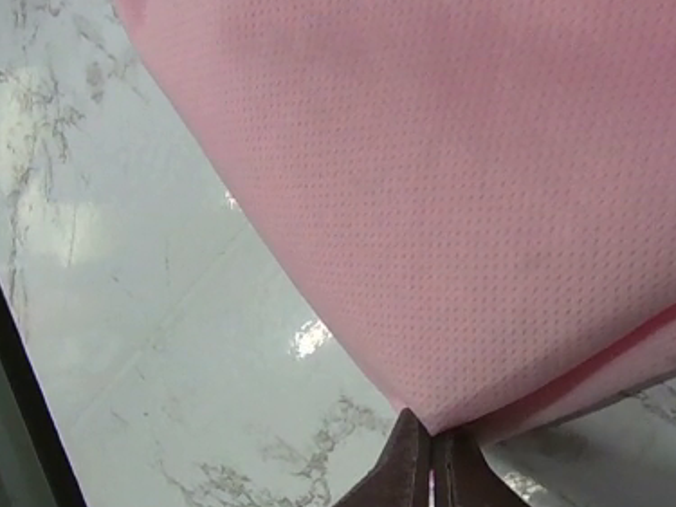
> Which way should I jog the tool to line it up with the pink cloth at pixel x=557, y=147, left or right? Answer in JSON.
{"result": "right"}
